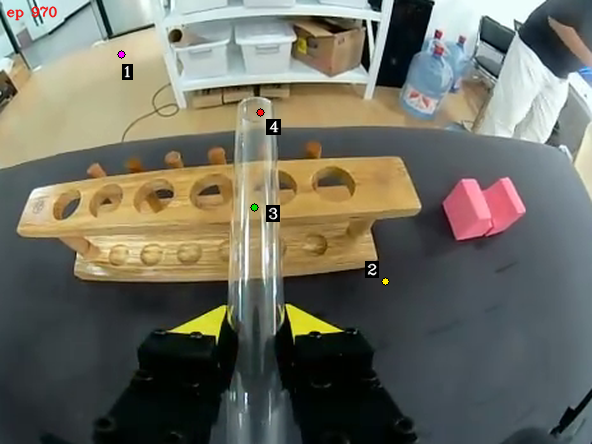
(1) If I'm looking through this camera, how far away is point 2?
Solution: 19.8cm
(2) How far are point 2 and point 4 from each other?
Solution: 15.1cm
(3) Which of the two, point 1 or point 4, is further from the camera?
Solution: Point 1
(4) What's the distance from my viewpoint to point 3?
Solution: 10.5cm
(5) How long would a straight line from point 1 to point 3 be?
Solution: 285.3cm
